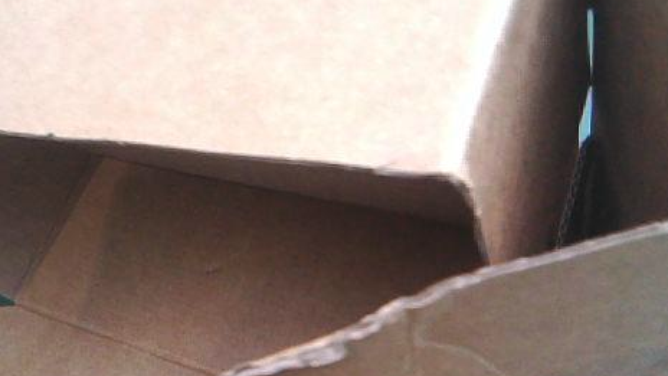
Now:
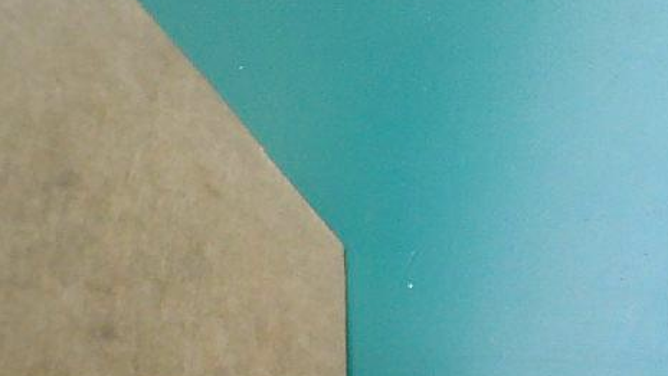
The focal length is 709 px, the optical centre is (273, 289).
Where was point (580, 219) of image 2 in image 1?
out of view
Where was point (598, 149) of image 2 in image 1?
out of view
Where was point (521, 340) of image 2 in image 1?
out of view
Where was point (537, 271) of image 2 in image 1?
out of view
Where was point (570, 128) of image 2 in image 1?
out of view
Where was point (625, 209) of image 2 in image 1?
out of view
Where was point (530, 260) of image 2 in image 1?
out of view
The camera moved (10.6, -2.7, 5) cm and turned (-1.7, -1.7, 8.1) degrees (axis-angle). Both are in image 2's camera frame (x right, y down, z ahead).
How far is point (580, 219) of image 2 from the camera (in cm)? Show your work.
In image 1: out of view, so can't triangulate
Depth by eye ≈ 20.1 cm
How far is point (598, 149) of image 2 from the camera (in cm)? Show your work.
In image 1: out of view, so can't triangulate
Depth by eye ≈ 20.5 cm
